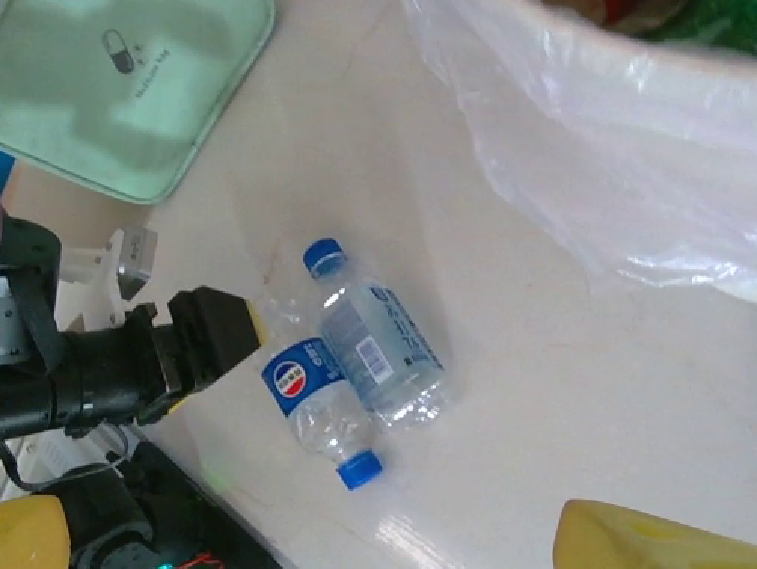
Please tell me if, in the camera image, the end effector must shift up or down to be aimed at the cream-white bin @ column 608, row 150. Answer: up
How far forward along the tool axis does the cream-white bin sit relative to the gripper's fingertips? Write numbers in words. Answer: three inches
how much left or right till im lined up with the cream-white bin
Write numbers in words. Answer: right by three inches
